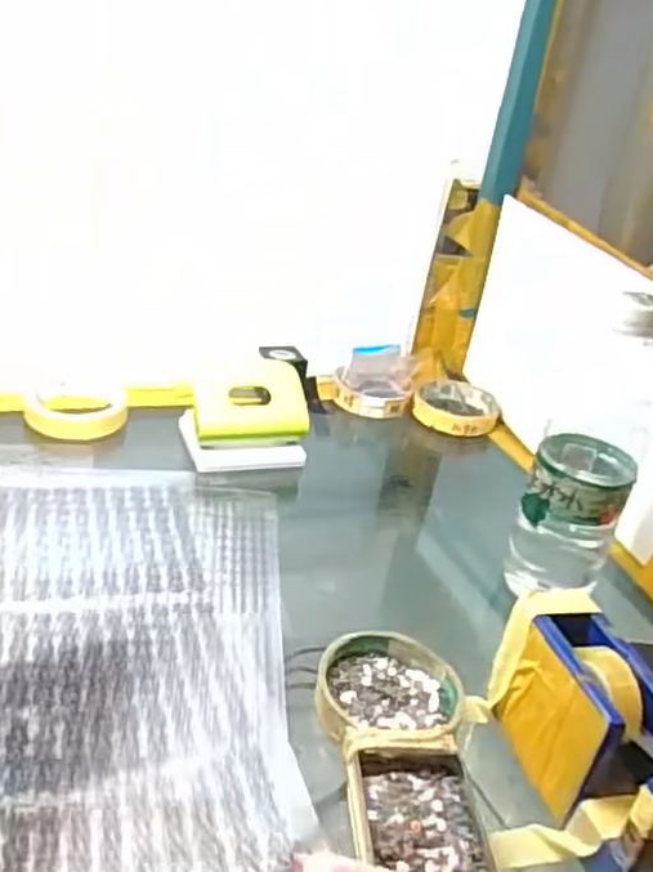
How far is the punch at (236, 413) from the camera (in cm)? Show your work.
Opposite edges: (179, 418), (310, 418)
Physical size ≈ 11.5 cm
Size in the image = 310 - 179 = 131 px
Focal length ≈ 830 px
Depth = focal length * physical size / size in the image = 830 * 11.5 / 131 = 72.9 cm
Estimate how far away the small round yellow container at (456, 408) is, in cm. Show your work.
Opposite edges: (413, 395), (499, 420)
Physical size ≈ 9.2 cm
Size in the image = sqrt((499 - 413)^2 + (420 - 395)^2) = 90 px
Depth = focal length * physical size / size in the image = 830 * 9.2 / 90 = 84.8 cm
